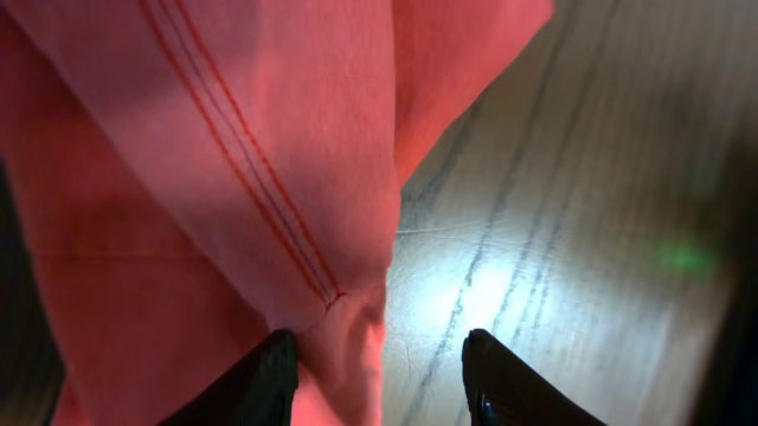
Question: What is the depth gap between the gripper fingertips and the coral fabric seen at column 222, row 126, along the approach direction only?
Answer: 1.5 cm

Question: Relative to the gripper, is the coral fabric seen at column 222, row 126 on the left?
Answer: Yes

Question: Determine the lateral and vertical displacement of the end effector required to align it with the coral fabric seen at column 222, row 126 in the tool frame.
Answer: Left by 3.5 cm, then up by 5.2 cm

